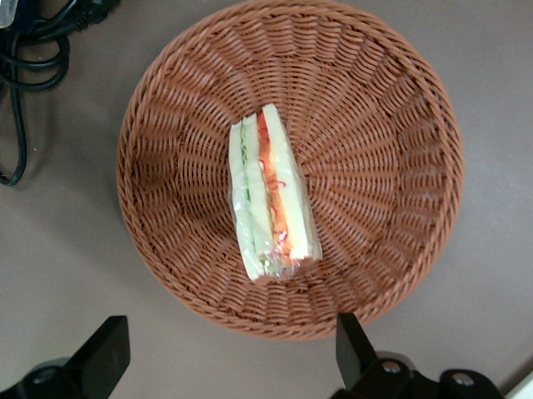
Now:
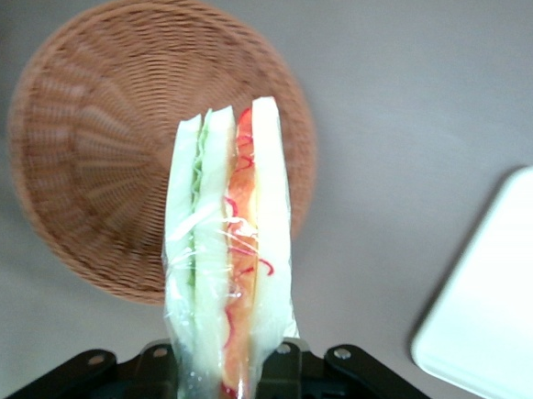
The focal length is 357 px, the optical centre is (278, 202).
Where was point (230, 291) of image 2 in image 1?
moved
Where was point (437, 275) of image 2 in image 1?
[520, 359]
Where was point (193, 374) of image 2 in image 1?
moved
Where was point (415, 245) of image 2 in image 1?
[507, 323]
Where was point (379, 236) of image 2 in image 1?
[473, 305]
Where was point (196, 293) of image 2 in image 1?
moved
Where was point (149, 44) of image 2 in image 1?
[301, 49]
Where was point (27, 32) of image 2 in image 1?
[163, 1]
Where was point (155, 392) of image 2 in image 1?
on the gripper
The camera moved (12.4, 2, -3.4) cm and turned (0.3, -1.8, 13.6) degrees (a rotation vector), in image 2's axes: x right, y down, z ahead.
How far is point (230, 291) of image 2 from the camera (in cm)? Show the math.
Match in image 1: it moved, so can't triangulate
Depth by eye ≈ 11.8 cm
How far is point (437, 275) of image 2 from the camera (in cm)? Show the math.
Match in image 1: (520, 359)
Lens distortion: small
With the camera's turn undone = (520, 359) rotated by (-0.3, 1.8, -13.6) degrees = (569, 301)
Shift in x = 569 − 437 = 132 px
Pixels from centre = 569 − 278 = 291 px
Depth = (focal length × move right − pixels from centre × move ahead) ÷ shift = (357 × 12.4 − 291 × (-3.4)) ÷ 132 = (4426.8 − (-989.4)) ÷ 132 = 5416.2 ÷ 132 = 41.0 cm
